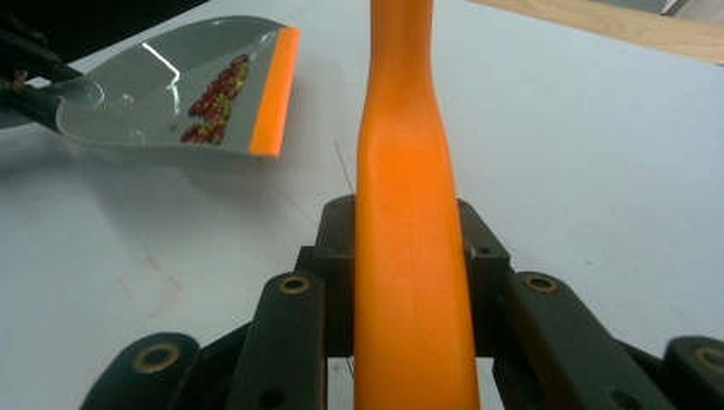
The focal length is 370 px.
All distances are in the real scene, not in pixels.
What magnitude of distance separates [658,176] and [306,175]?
22.2 centimetres

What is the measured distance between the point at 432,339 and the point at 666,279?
179 mm

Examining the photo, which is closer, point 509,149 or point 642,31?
point 509,149

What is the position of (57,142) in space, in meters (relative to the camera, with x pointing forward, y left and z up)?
(0.337, 0.278, 0.058)

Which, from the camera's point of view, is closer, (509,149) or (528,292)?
(528,292)

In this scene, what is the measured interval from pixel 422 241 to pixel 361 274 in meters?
0.015

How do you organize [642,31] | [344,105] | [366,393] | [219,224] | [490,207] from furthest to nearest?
[642,31] > [344,105] > [219,224] > [490,207] > [366,393]

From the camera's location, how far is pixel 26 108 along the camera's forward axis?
263 millimetres

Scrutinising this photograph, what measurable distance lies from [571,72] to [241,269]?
0.292 meters

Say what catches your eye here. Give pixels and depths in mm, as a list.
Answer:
- handle (410,212): 81 mm

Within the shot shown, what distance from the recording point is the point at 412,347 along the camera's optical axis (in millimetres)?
69

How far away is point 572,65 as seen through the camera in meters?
0.302

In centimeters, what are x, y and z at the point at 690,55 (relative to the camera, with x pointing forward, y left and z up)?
(32.2, -28.9, 13.2)

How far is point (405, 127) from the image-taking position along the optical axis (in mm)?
91

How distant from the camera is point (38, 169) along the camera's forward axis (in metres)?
0.315

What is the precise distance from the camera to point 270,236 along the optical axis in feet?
0.775

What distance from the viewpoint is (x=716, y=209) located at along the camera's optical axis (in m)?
0.202

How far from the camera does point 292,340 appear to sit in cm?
5.7
